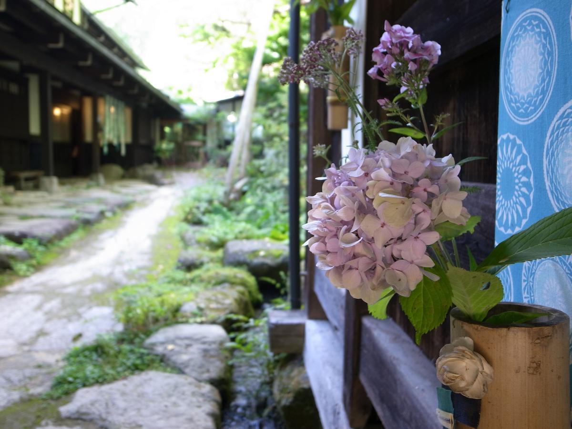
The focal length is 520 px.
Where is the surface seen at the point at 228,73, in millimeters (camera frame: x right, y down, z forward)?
(-1902, -4663, 17141)

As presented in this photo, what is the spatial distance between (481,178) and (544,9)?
64cm

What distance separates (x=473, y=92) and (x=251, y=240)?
22.4 ft

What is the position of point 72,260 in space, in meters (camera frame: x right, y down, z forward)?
(-3.15, 0.67, 7.62)

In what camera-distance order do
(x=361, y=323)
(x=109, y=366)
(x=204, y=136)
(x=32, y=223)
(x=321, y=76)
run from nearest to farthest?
1. (x=321, y=76)
2. (x=361, y=323)
3. (x=109, y=366)
4. (x=32, y=223)
5. (x=204, y=136)

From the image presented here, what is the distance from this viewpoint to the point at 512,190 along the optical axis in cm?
110

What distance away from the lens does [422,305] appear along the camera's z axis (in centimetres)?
83

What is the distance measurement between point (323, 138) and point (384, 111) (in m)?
1.84

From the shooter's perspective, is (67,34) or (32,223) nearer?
(32,223)

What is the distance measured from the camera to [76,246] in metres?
8.29

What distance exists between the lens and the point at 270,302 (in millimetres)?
6883

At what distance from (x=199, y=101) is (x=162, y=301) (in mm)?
23016

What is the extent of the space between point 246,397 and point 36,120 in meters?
11.8

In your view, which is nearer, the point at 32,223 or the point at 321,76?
the point at 321,76

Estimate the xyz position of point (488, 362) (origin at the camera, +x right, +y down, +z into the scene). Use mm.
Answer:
(308, 225, 787)

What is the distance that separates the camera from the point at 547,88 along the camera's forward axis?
0.97 m

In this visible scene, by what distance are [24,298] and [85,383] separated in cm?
274

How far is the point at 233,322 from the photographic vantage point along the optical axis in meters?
5.30

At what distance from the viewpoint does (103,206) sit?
10734 millimetres

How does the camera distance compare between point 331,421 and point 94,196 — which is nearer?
point 331,421

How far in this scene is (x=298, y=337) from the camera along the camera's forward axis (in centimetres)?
423

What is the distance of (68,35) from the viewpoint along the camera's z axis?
10828 millimetres

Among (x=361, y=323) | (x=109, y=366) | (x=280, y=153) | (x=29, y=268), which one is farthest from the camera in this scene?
(x=280, y=153)
